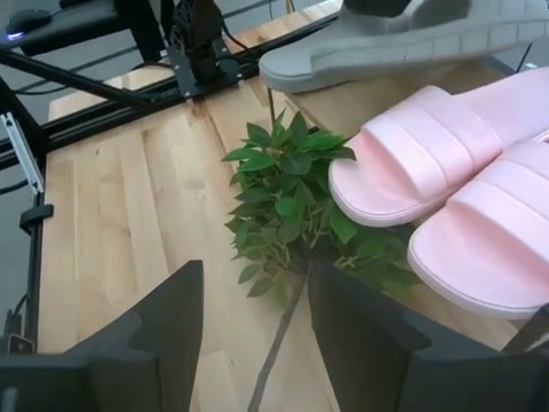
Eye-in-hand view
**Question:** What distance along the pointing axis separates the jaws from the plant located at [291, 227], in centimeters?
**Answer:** Looks like 23.7 cm.

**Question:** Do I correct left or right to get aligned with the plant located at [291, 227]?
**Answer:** Confirmed: right.

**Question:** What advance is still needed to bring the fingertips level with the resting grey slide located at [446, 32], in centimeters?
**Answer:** 29.8 cm ahead.

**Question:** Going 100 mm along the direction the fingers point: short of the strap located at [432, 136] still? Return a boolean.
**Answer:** True

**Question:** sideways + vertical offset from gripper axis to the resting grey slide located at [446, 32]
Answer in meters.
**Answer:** Move the gripper 0.204 m to the right and 0.091 m up.

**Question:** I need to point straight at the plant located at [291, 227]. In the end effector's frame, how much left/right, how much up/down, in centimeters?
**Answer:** In the gripper's frame, pointing the fingers straight at the plant located at [291, 227] calls for a shift of 5.3 cm to the right and 8.8 cm down.

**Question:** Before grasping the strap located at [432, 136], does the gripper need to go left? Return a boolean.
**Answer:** False

